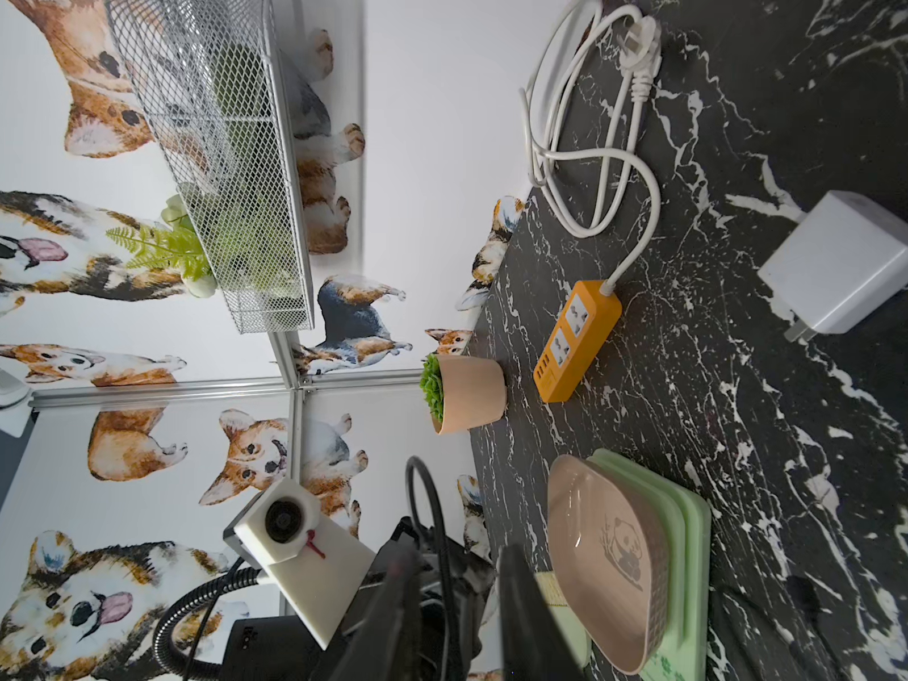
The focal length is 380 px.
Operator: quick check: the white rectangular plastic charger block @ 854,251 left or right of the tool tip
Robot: right
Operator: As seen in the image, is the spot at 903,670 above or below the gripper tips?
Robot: below
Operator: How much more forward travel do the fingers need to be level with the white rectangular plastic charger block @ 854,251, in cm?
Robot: 12.5
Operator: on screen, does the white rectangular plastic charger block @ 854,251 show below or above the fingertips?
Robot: above
